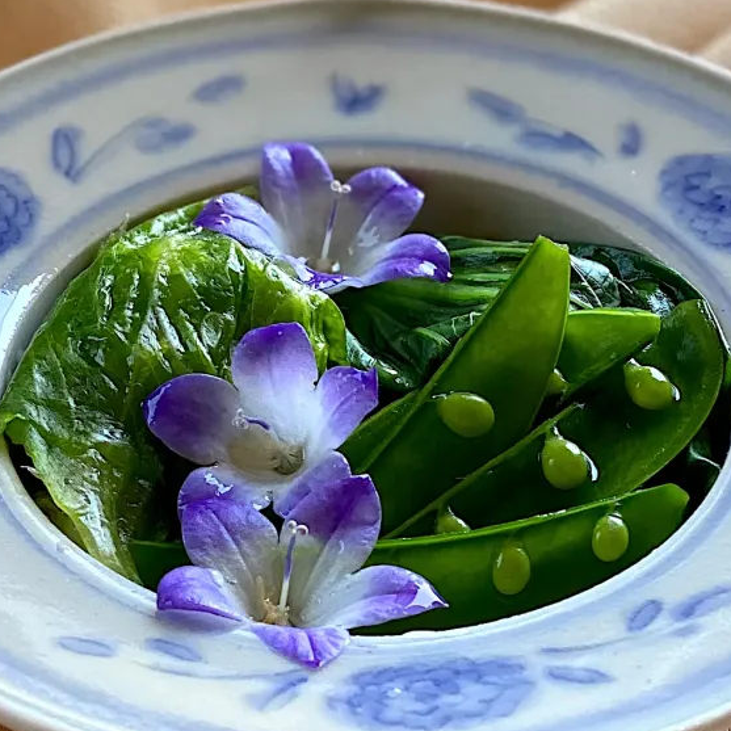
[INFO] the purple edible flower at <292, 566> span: 37 mm
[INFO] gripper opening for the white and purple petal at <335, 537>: 12 mm
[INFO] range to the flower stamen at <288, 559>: 358 mm
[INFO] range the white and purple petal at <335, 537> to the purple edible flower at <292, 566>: 7 mm
